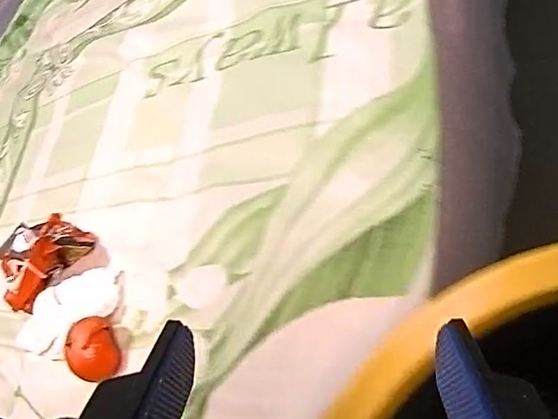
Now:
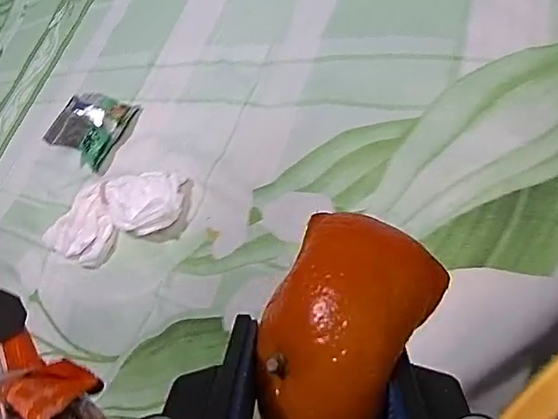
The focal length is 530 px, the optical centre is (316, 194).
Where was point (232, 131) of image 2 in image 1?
[149, 225]
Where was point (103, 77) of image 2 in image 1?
[49, 196]
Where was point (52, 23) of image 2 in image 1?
[3, 153]
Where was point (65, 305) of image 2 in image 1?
[41, 393]
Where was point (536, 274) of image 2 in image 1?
[394, 295]
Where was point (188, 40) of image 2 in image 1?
[110, 151]
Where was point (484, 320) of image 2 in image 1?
[353, 341]
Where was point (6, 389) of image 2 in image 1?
moved
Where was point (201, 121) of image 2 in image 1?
[126, 221]
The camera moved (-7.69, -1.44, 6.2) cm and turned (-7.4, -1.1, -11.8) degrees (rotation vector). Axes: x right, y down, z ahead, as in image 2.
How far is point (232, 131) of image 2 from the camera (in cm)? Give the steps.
Same point in image 1: (149, 225)
Lens distortion: too large to triangulate
Estimated depth: about 42.2 cm
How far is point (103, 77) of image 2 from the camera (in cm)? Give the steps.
Same point in image 1: (49, 196)
Lens distortion: too large to triangulate
Estimated depth: about 56.0 cm
